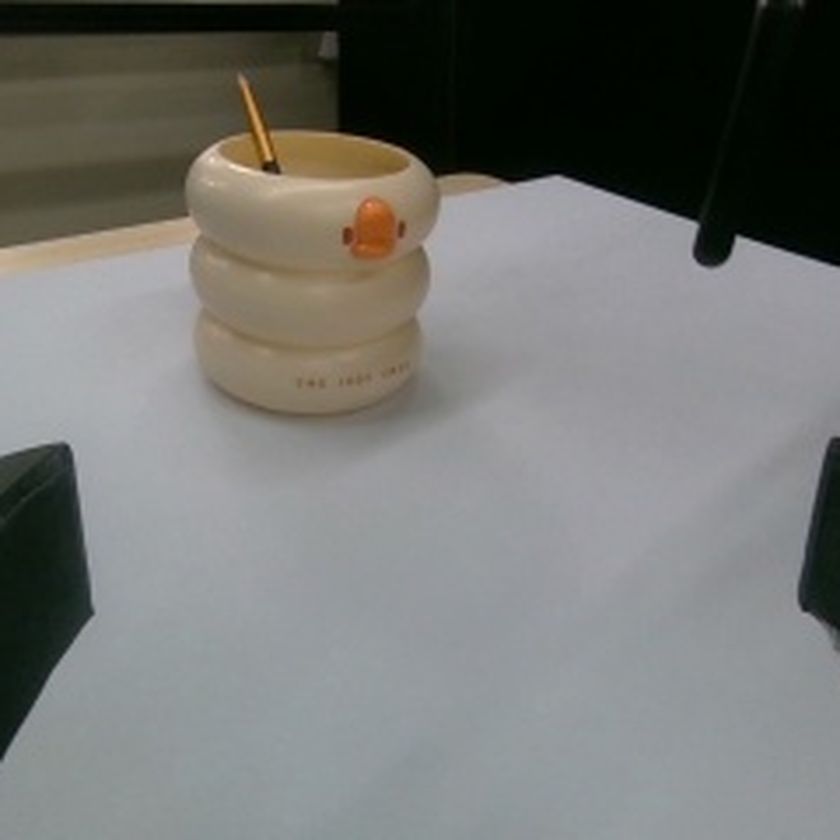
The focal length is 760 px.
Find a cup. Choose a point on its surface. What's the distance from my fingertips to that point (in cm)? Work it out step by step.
Where the fingertips would meet: pixel (433, 471), depth ≈ 11.4 cm
Cup: pixel (309, 264), depth ≈ 28.1 cm
Ahead = object depth − fingertip depth = 28.1 − 11.4 = 16.7 cm
Right of the fingertips ≈ -3.1 cm
Down from the fingertips ≈ -6.6 cm
Straight-line distance = √(ahead² + right² + down²) = √(16.7² + (-3.1)² + (-6.6)²) = 18.2 cm
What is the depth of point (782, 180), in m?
0.991
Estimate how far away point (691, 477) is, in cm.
30.5
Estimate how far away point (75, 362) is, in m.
0.348
